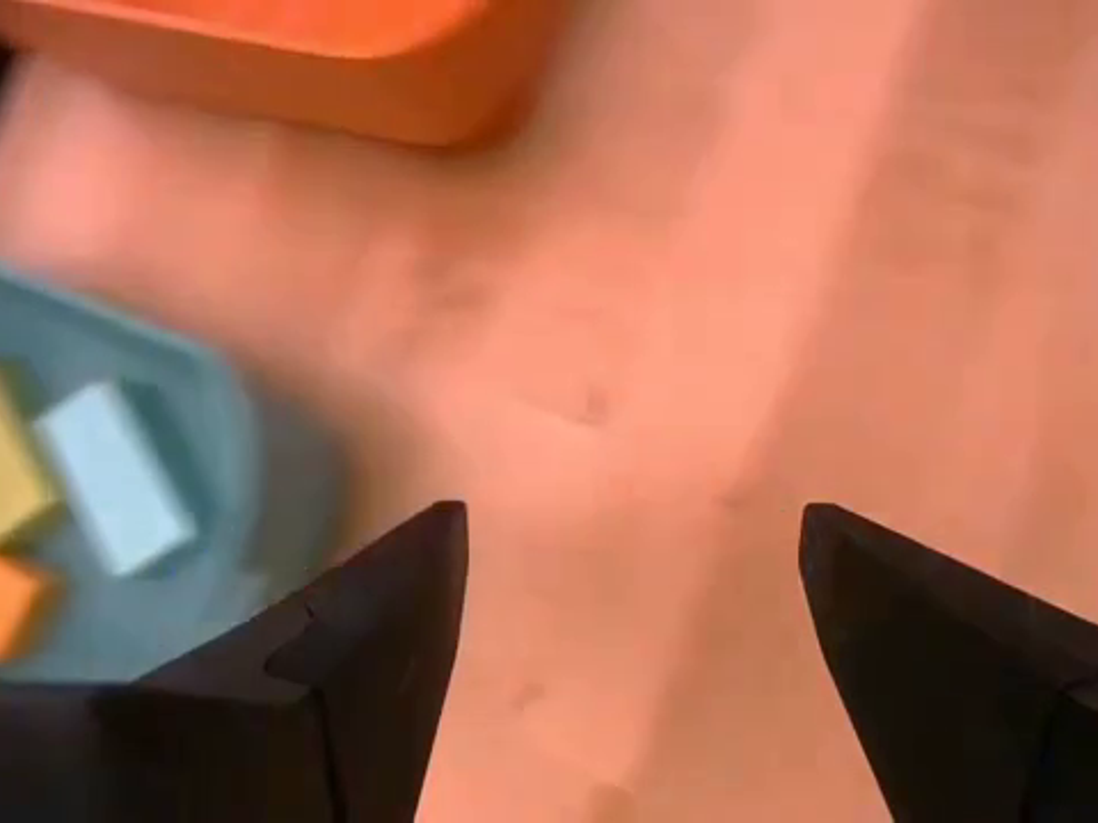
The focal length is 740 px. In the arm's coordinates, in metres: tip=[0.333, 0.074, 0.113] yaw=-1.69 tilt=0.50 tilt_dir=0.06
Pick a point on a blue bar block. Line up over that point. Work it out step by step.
Blue bar block: pixel (136, 522)
Spot straight below the gripper: (640, 537)
Offset right in the picture ~ -0.158 m
Offset up in the picture ~ 0.004 m
Picture right, in the arm's axes = (cos(yaw), sin(yaw)) = (cos(-1.69), sin(-1.69)) = (-0.119, -0.993)
Picture up, in the arm's axes = (-sin(yaw), cos(yaw)) = (0.993, -0.119)
Move = offset right * picture right + offset up * picture up = -0.158 * (-0.119, -0.993) + 0.004 * (0.993, -0.119) = (0.023, 0.156) m
Target = tip + move = (0.333, 0.074) + (0.023, 0.156) = (0.356, 0.230) m
Distance to move = sqrt(0.023**2 + 0.156**2) = 0.158 m
Lined up before moving (within 0.02 m)? 0.158 >= 0.02, so no
